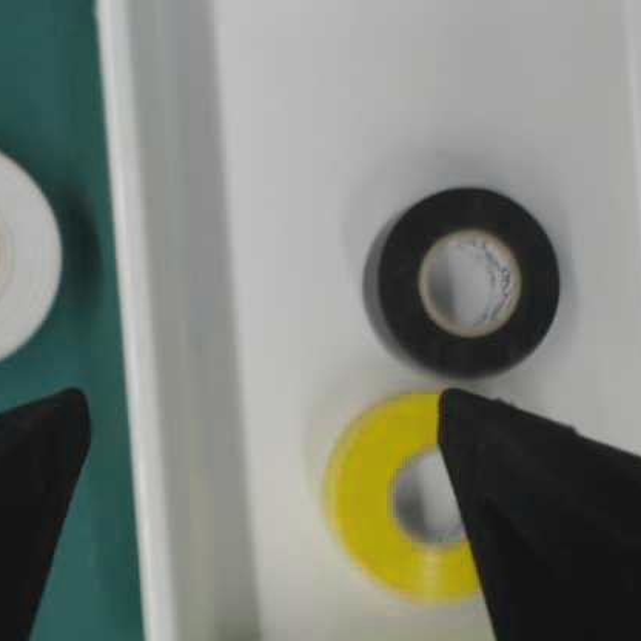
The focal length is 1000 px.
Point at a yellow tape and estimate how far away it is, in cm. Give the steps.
Location: (399, 430)
Endpoints: (373, 408), (414, 596)
Span in pixels = √((414 − 373)² + (596 − 408)²) = 192 px
Actual span ≈ 6.7 cm
Distance from the camera = focal length × actual span ÷ span in pixels = 1000 × 6.7 ÷ 192 = 34.9 cm
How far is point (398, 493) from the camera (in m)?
0.355
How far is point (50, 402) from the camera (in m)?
0.142
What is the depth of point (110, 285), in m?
0.345
